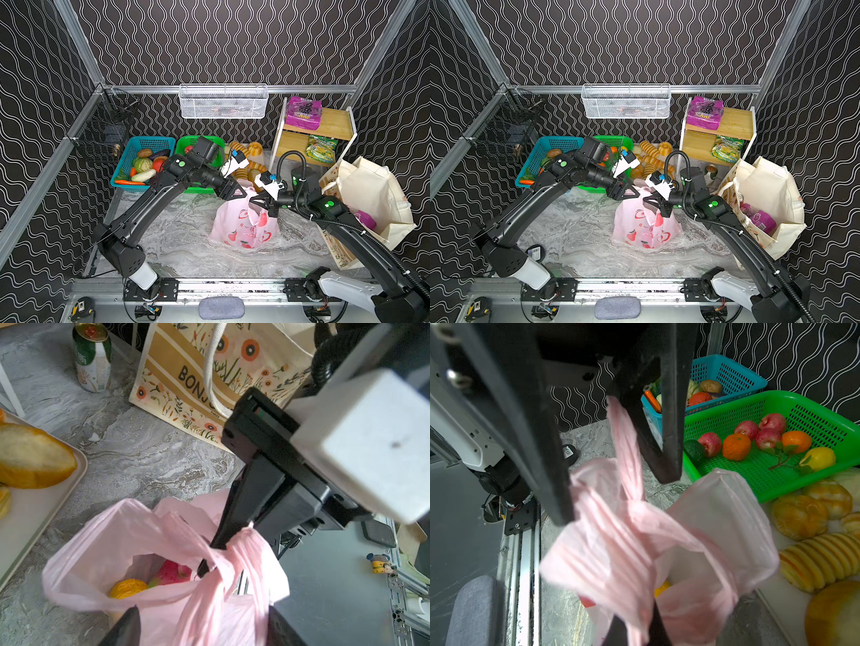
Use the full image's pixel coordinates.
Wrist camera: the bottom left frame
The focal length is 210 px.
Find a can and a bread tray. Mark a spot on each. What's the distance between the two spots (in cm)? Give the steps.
Can: pixel (92, 356), depth ≈ 39.3 cm
Bread tray: pixel (15, 531), depth ≈ 32.5 cm
Gap across the image ≈ 30.9 cm
Depth gap = 39.3 − 32.5 = 6.8 cm
Distance = √(gap across the image² + depth gap²) = √(30.9² + 6.8²) = 31.6 cm
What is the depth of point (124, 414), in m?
0.48
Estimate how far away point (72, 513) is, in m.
0.37
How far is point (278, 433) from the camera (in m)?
0.12
